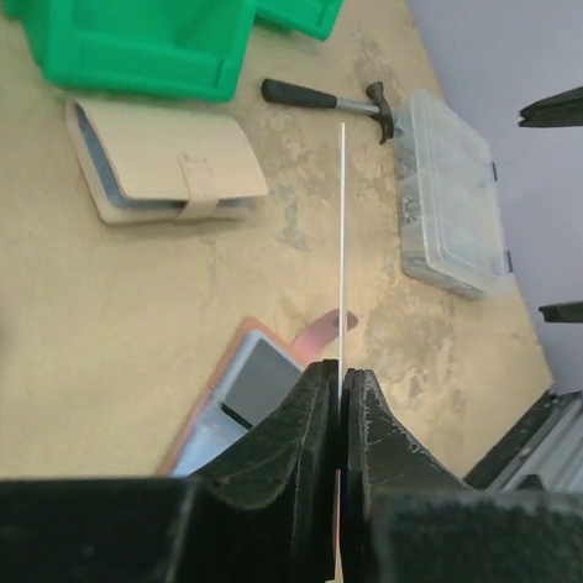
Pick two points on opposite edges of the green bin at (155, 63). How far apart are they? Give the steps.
Real size ≈ 12.3 cm
Opposite edges: (30, 45), (246, 45)
Size in the image = 246 − 30 = 216 px
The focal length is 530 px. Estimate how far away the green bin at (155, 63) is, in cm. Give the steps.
Depth = focal length × real size / size in the image = 530 × 12.3 / 216 = 30.2 cm
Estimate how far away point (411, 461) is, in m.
0.081
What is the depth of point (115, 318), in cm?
29.3
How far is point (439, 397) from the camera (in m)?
0.492
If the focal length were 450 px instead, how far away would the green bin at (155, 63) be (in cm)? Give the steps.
Depth = focal length × real size / size in the image = 450 × 12.3 / 216 = 25.6 cm
